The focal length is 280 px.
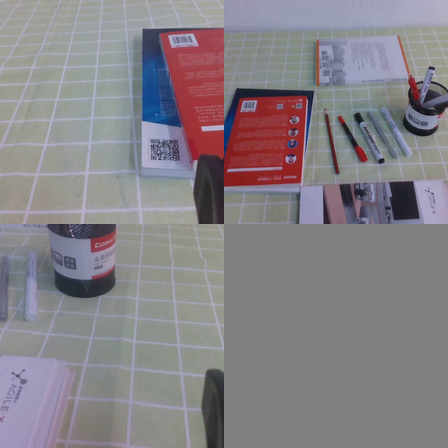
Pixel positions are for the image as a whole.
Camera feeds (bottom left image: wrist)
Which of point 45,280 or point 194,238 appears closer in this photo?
point 45,280

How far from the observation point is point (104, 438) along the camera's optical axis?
8.83 inches

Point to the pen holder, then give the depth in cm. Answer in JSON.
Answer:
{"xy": [83, 261], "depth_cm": 32.8}

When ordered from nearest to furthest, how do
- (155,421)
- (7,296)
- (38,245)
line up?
(155,421) → (7,296) → (38,245)

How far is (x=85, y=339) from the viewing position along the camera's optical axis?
306mm

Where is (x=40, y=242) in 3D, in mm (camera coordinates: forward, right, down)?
(469, -117, -153)

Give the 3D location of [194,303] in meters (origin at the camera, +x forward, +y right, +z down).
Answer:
(0.357, 0.104, -0.042)

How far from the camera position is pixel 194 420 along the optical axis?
0.776ft

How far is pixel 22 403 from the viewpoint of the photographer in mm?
231

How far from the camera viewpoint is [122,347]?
0.298 m

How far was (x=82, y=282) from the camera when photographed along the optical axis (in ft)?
1.136

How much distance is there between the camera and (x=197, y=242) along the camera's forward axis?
48.2 centimetres

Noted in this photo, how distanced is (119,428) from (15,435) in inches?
3.14

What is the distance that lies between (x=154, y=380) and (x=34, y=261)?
0.250 metres

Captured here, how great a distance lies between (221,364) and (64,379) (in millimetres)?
155

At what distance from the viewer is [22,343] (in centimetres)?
30.0

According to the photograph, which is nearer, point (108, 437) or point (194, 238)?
point (108, 437)
